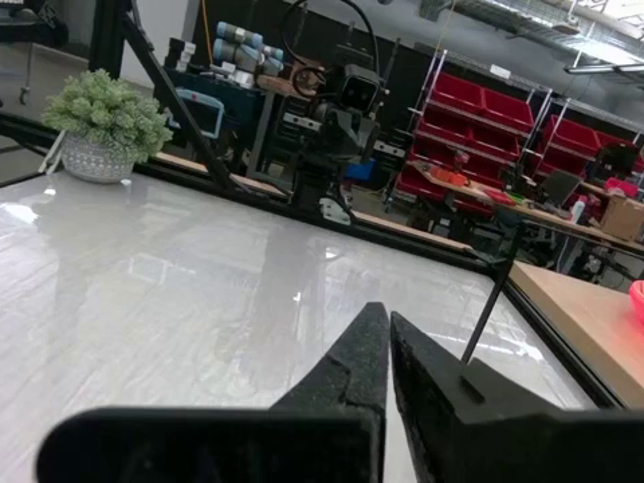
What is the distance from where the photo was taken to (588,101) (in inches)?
171.78

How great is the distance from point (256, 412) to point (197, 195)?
718mm

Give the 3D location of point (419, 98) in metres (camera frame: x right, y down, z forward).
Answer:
(0.861, -1.259, 3.829)

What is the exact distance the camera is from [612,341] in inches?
9.76

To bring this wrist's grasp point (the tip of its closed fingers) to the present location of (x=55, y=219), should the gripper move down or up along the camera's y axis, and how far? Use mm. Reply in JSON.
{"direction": "up", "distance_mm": 44}

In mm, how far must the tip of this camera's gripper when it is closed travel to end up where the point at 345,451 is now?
73

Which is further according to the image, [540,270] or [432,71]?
[432,71]

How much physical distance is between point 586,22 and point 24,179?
198.58 inches

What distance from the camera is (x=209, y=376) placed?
0.338 meters

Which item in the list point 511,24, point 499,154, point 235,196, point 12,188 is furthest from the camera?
point 511,24

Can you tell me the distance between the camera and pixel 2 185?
0.536m

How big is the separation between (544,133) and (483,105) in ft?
2.423

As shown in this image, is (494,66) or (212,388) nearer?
(212,388)

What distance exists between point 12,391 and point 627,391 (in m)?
0.348

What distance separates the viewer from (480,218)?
3.138 meters

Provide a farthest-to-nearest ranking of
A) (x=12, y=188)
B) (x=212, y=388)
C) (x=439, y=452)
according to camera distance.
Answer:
1. (x=12, y=188)
2. (x=212, y=388)
3. (x=439, y=452)

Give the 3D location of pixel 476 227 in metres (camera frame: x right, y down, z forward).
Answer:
(1.126, -0.101, 3.127)

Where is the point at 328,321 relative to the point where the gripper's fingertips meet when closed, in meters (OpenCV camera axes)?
(-0.008, 0.066, 0.360)

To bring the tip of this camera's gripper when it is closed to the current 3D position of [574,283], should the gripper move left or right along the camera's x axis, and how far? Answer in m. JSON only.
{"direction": "right", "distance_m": 0.188}

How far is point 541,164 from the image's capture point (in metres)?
3.811

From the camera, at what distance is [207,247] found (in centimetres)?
55.1

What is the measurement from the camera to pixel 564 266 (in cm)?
346.3

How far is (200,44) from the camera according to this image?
286.7 centimetres

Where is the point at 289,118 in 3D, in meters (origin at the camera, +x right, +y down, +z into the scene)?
(-0.045, -0.169, 0.606)

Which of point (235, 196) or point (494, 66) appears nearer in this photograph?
point (235, 196)

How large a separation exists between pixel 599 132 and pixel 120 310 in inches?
176.66

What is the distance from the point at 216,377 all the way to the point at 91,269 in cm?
18.3
